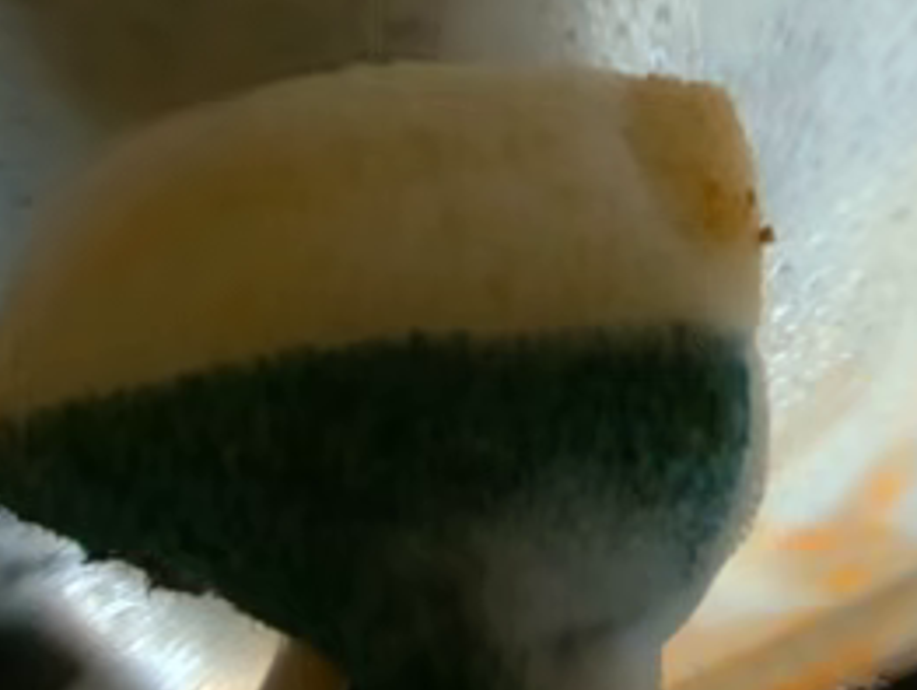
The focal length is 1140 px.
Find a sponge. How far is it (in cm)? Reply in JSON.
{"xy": [365, 383], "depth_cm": 7.4}
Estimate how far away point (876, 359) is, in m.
0.145
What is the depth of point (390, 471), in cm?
7.4
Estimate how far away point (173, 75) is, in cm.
10.3
